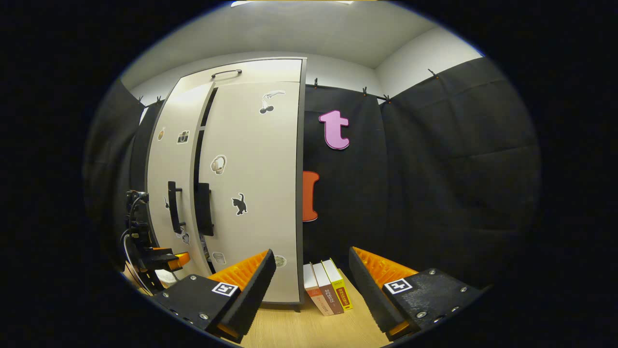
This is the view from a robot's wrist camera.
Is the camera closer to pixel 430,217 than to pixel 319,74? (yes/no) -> Yes
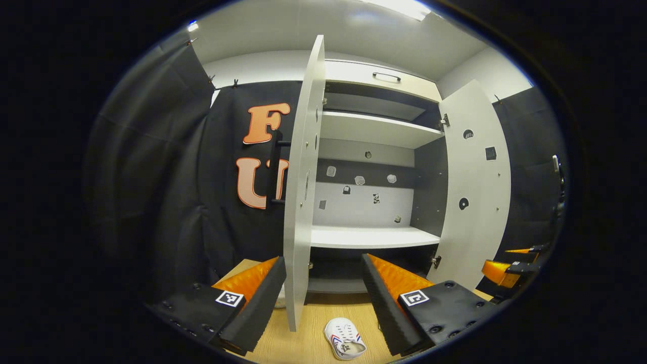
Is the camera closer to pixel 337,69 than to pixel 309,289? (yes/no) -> No
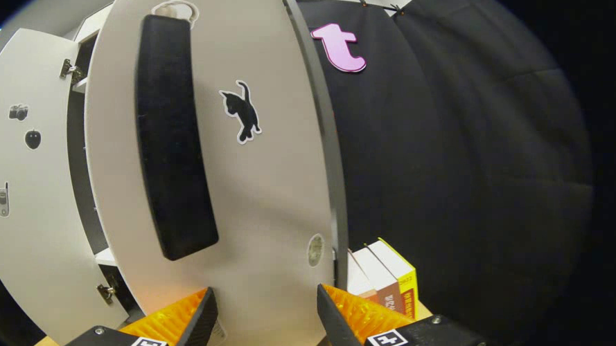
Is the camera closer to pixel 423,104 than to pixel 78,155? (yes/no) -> No
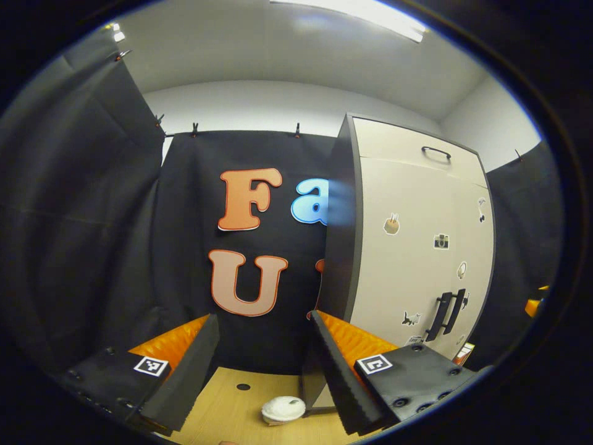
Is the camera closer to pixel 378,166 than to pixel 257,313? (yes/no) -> Yes
